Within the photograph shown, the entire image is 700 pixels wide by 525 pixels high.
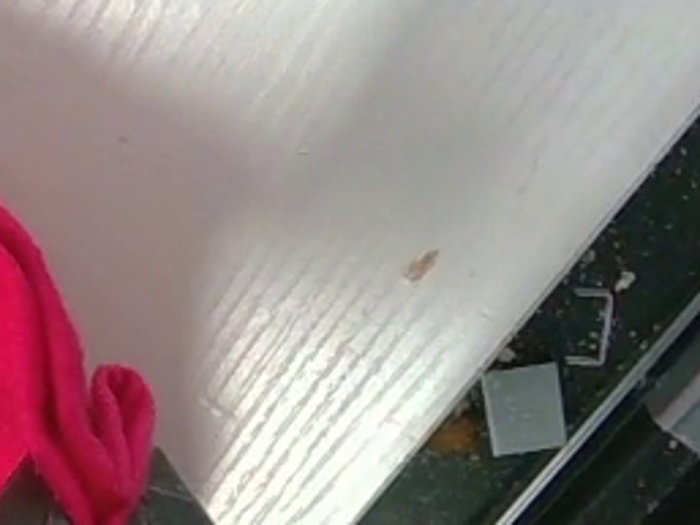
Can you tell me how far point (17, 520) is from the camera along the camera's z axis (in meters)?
0.106

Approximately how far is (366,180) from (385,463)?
0.047 meters

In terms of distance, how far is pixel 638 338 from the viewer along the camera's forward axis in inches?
7.82

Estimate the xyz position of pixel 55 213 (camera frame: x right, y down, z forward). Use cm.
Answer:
(-4.5, -0.8, 17.8)

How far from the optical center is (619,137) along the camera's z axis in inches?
6.97

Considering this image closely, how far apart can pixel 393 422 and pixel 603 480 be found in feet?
0.114

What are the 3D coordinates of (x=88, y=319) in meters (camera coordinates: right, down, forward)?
(-0.042, 0.009, 0.184)

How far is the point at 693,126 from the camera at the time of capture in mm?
185

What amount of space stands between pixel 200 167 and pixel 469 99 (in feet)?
0.130

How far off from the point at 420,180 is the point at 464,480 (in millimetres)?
53

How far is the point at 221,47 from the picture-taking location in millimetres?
171

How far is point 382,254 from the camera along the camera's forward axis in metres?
0.182

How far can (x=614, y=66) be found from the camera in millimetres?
174

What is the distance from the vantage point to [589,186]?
17.9cm

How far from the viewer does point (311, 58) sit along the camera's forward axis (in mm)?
172

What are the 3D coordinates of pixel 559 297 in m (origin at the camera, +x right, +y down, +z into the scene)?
(0.031, 0.006, 0.194)
